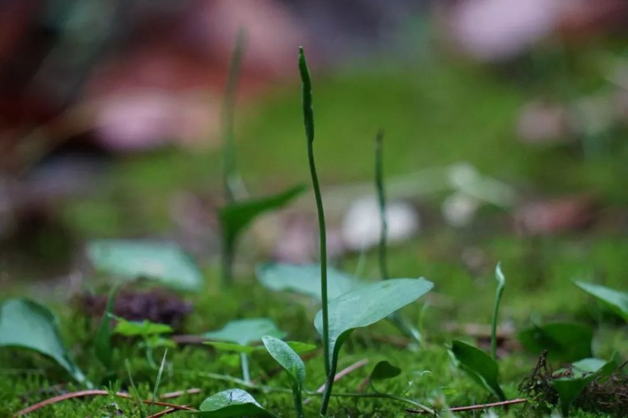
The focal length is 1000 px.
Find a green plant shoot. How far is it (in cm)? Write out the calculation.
Pixel: (316, 195)
Endpoints: (301, 46), (329, 373)
Apparent span = √((329 − 301)² + (373 − 46)²) = 328 px
Actual span ≈ 8.3 cm
Distance from the camera = focal length × actual span ÷ apparent span = 1000 × 8.3 ÷ 328 = 25.3 cm
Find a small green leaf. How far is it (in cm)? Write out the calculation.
Pixel: (368, 307)
Endpoints: (319, 332), (423, 278)
Apparent span = √((423 − 319)² + (332 − 278)²) = 117 px
Actual span ≈ 3.2 cm
Distance from the camera = focal length × actual span ÷ apparent span = 1000 × 3.2 ÷ 117 = 27.4 cm
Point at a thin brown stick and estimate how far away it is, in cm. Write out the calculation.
Pixel: (475, 407)
Endpoints: (407, 412), (526, 401)
Apparent span = √((526 − 407)² + (412 − 401)²) = 120 px
Actual span ≈ 3.3 cm
Distance from the camera = focal length × actual span ÷ apparent span = 1000 × 3.3 ÷ 120 = 27.5 cm
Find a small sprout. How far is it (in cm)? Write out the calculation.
Pixel: (497, 310)
Endpoints: (493, 358), (500, 263)
Apparent span = √((500 − 493)² + (358 − 263)²) = 95 px
Actual span ≈ 2.8 cm
Distance from the camera = focal length × actual span ÷ apparent span = 1000 × 2.8 ÷ 95 = 29.5 cm
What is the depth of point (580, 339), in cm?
29.6
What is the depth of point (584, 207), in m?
0.486
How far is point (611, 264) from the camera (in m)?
0.409
